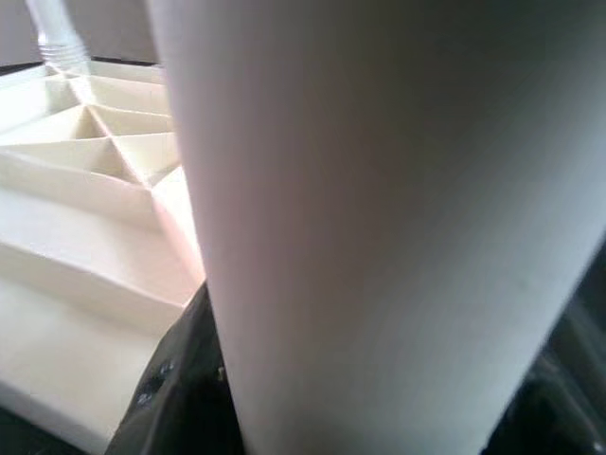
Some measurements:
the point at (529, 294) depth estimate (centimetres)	5
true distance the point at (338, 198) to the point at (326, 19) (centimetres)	2
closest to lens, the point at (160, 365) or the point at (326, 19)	point at (326, 19)
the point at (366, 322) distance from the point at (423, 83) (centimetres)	3
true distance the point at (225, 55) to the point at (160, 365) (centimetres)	5
